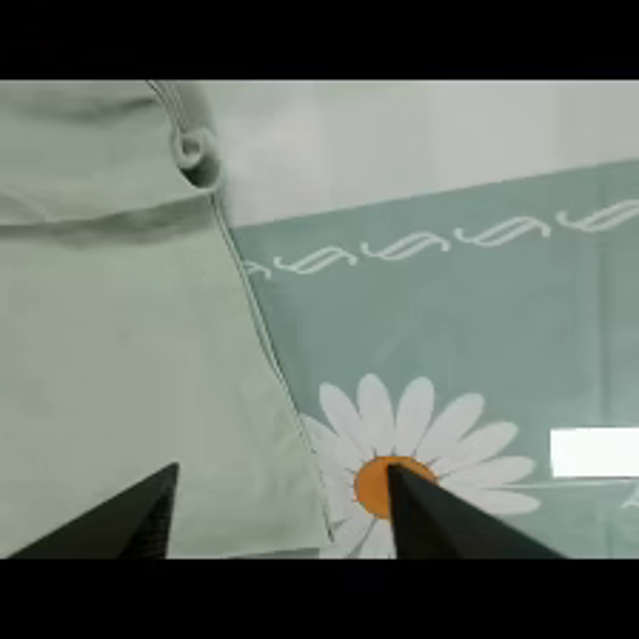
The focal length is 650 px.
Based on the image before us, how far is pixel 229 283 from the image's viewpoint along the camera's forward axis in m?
0.286

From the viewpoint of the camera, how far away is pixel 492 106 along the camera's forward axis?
0.780 ft

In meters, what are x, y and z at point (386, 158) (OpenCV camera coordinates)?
(0.042, -0.076, 0.252)

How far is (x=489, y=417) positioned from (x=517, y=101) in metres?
0.131

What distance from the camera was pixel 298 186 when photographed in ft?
0.864

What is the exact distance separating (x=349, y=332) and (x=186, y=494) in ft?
0.421

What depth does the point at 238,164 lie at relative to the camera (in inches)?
10.40

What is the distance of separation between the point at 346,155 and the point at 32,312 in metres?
0.165

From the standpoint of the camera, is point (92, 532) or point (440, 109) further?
point (440, 109)

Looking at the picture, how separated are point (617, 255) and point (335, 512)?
6.82 inches

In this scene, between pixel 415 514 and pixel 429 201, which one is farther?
pixel 429 201

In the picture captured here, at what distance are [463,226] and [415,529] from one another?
135 millimetres

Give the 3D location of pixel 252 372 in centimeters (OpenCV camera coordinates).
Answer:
(-1.2, 0.8, 30.2)

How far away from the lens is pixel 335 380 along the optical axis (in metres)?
0.296

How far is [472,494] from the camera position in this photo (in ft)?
1.023

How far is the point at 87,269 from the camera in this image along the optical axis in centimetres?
29.8

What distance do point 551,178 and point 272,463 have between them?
177 millimetres

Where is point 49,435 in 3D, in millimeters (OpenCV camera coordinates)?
(-119, 42, 342)

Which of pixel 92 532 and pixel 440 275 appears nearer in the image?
pixel 92 532

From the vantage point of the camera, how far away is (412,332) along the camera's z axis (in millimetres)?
278

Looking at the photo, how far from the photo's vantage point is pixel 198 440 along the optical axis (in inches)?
12.80
